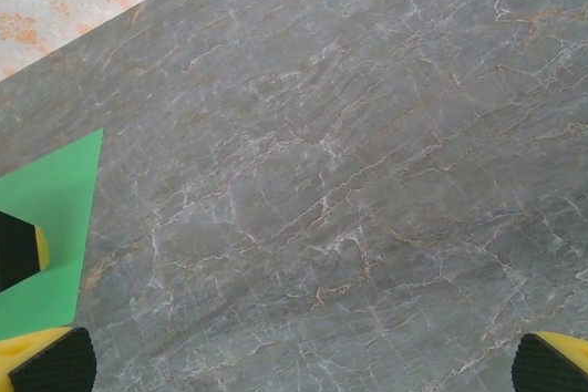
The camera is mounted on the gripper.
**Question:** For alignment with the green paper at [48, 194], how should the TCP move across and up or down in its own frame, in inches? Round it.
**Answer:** 10 inches left / 5 inches down.

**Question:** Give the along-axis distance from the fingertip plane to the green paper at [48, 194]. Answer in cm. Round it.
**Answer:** 30 centimeters.

